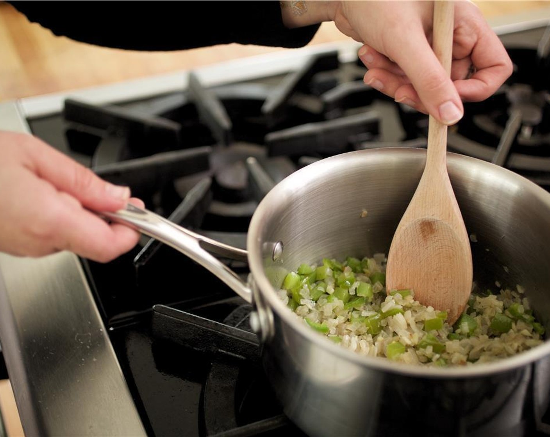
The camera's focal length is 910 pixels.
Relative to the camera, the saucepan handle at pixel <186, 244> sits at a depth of 54.1 cm.
